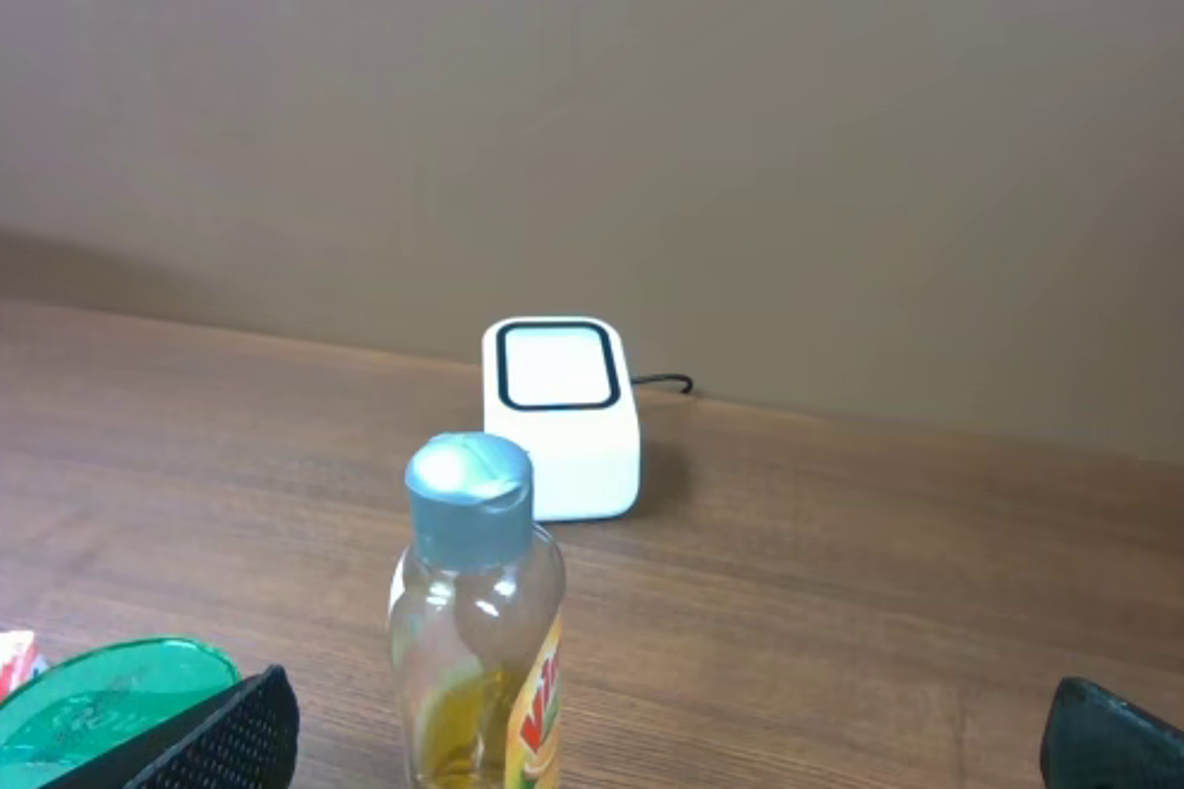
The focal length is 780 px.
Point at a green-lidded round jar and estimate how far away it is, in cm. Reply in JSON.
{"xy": [121, 687], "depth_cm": 22.2}
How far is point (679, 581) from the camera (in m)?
0.419
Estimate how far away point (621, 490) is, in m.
0.462
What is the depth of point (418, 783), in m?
0.225
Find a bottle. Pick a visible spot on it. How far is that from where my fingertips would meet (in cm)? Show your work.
Where the fingertips would meet: at (669, 715), depth ≈ 9.5 cm
Bottle: at (482, 574), depth ≈ 19.5 cm
Ahead = object depth - fingertip depth = 19.5 - 9.5 = 10.0 cm
Right of the fingertips ≈ -4.7 cm
Down from the fingertips ≈ 0.1 cm
Distance = √(ahead² + right² + down²) = √(10.0² + (-4.7)² + 0.1²) = 11.0 cm
